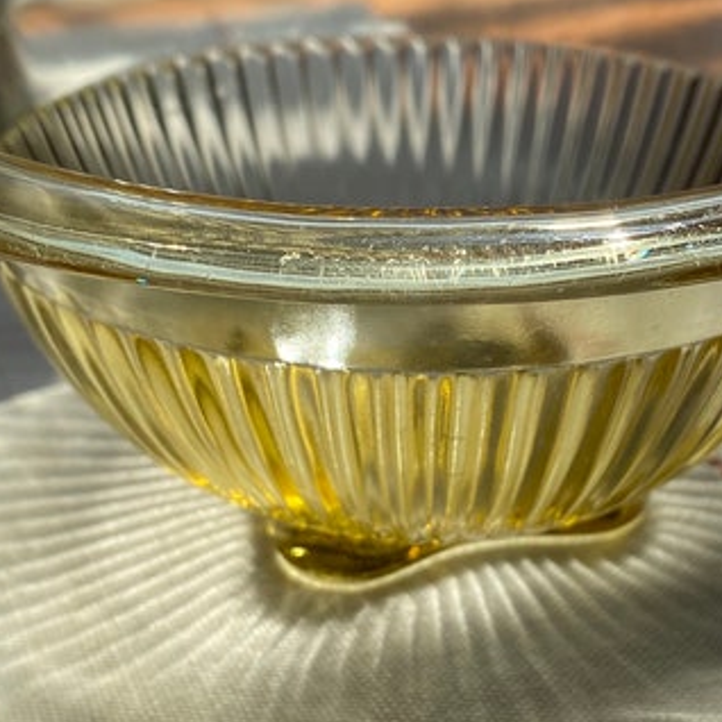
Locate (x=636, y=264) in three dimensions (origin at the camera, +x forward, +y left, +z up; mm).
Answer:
(245, -47, 17)

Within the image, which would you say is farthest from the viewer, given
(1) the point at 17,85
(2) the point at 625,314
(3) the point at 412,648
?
(1) the point at 17,85

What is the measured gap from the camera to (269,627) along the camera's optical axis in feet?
1.18

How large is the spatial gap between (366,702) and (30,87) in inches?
8.3

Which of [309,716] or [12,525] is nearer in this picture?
[309,716]

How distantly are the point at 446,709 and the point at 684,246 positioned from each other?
14cm

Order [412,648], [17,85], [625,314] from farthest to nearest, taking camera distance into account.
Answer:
[17,85] > [412,648] > [625,314]

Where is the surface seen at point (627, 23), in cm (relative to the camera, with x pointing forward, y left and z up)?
(49, -9, 11)

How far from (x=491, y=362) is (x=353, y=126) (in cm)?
22

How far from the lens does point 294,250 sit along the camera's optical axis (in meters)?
0.24

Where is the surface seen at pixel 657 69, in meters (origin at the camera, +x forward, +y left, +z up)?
(0.46, -0.09, 0.09)

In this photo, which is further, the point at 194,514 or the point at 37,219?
the point at 194,514

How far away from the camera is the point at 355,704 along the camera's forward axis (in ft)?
1.10

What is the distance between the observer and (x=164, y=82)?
456 mm

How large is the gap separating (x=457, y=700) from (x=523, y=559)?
59mm

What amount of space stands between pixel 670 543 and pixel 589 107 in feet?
0.52

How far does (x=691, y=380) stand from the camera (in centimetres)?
31

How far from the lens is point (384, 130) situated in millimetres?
492

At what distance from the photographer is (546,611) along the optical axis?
1.19 ft

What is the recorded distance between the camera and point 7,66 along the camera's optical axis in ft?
1.39

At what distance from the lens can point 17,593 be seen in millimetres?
380

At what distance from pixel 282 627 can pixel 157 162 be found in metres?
0.16

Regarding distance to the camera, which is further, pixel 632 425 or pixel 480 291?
pixel 632 425
